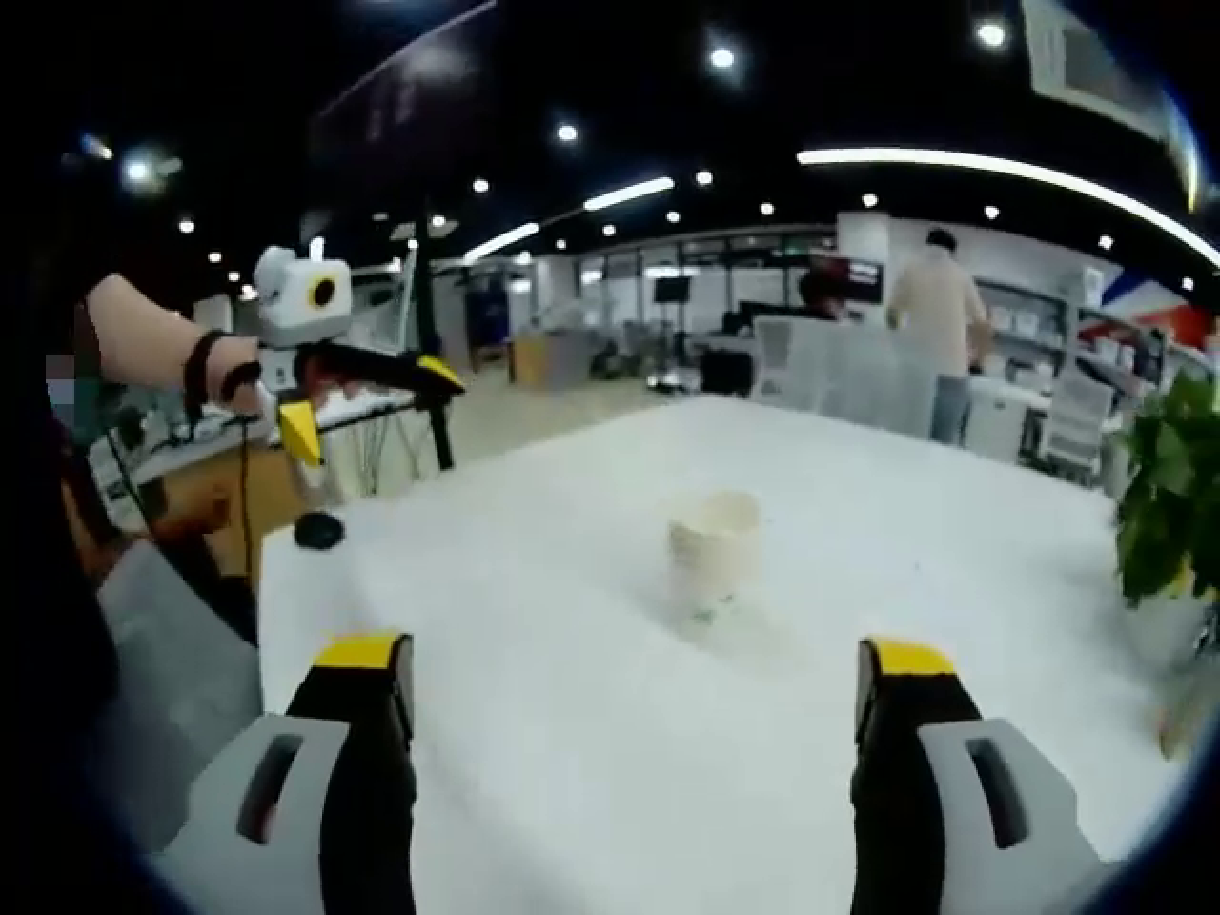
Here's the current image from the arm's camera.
How far does the cream paper cup lie from the point of view of this shot (centimetres)? Roughly is fine.
Its depth is about 31 centimeters.

Determine the length of the cream paper cup. Measure in centimetres. Roughly is fine.
My estimate is 10 centimeters.

